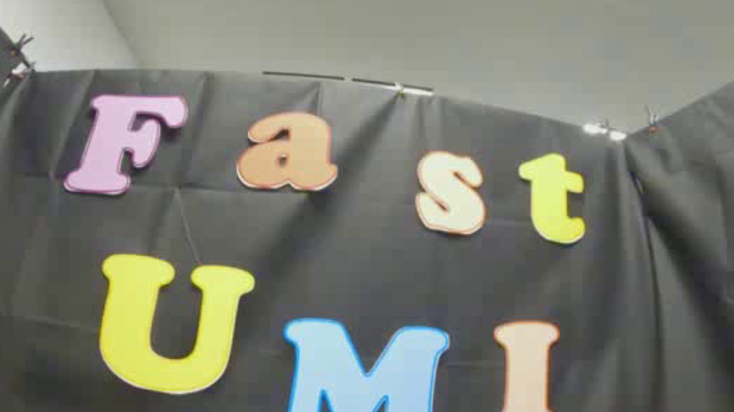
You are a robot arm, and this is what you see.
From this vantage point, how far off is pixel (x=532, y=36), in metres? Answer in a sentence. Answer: The depth of pixel (x=532, y=36) is 2.482 metres.
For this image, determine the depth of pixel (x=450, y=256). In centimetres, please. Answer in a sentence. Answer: Pixel (x=450, y=256) has a depth from the camera of 109.6 centimetres.
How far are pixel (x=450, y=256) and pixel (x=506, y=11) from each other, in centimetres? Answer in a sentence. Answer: From pixel (x=450, y=256) to pixel (x=506, y=11) it is 205.4 centimetres.
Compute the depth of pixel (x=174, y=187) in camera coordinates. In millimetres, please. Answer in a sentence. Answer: Measured from the camera, pixel (x=174, y=187) is 1050 millimetres away.
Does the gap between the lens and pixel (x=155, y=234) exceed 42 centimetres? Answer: Yes
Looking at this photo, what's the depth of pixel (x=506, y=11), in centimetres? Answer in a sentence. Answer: The camera is separated from pixel (x=506, y=11) by 236.7 centimetres.
